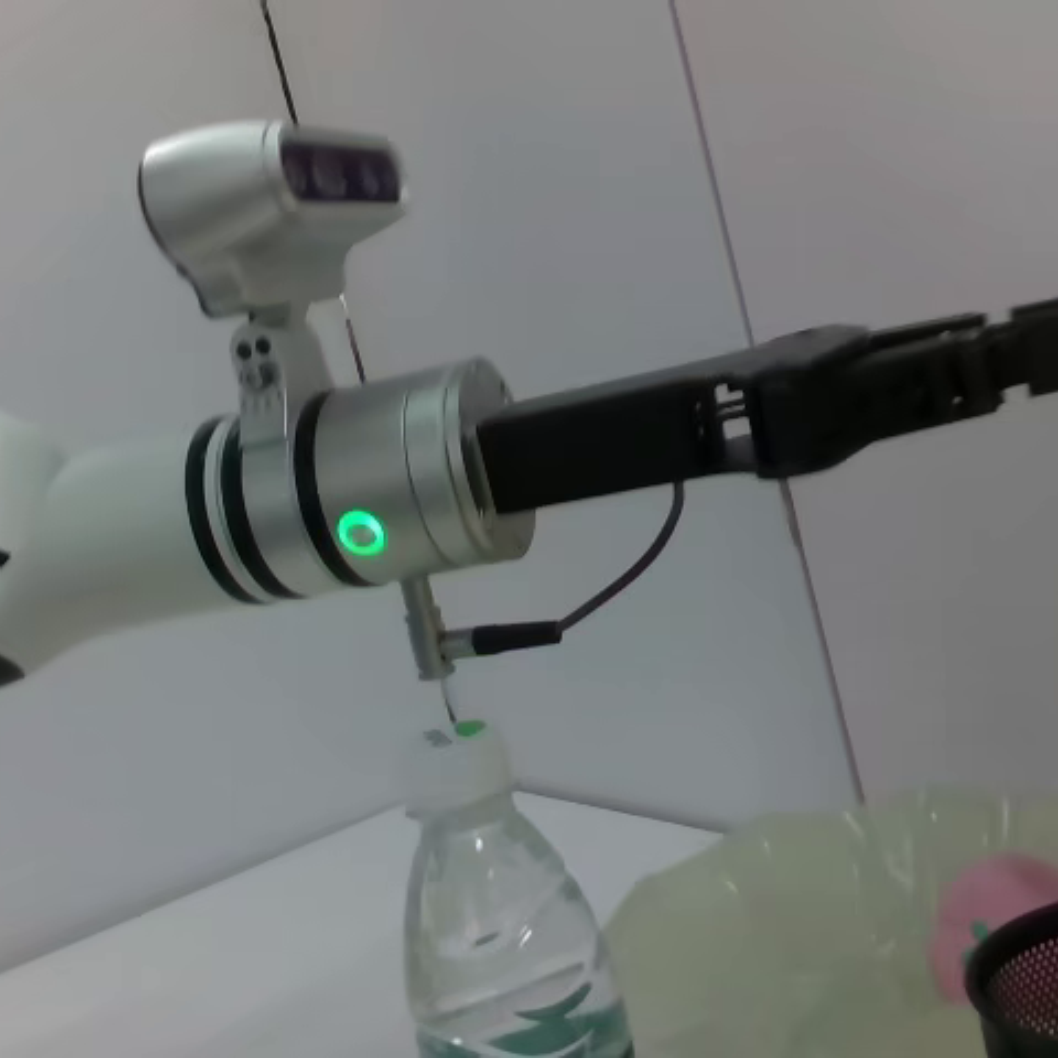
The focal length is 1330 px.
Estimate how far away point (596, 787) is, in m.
0.88
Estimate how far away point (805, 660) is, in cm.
67.4
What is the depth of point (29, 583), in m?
0.42
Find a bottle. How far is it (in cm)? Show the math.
Location: (501, 924)
Endpoints: (403, 921), (576, 884)
Apparent size = sqrt((576 - 403)^2 + (921 - 884)^2) = 177 px
True size: about 5.0 cm
Depth = focal length * true size / apparent size = 1330 * 5.0 / 177 = 37.6 cm
